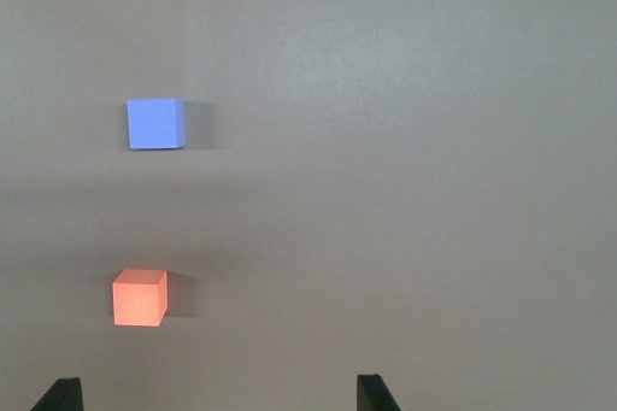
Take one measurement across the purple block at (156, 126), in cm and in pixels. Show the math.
Physical size: about 6.1 cm
Edge pixels: (156, 99), (156, 150)
Apparent size = 150 - 99 = 51 px
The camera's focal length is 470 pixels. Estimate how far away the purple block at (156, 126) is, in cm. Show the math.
Distance from the camera = focal length * physical size / apparent size = 470 * 6.1 / 51 = 56.2 cm
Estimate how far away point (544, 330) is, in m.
0.67
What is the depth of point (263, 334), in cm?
69.3
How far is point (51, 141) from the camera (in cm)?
64.2
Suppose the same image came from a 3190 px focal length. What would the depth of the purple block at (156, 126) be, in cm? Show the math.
Distance from the camera = focal length * physical size / apparent size = 3190 * 6.1 / 51 = 381.5 cm
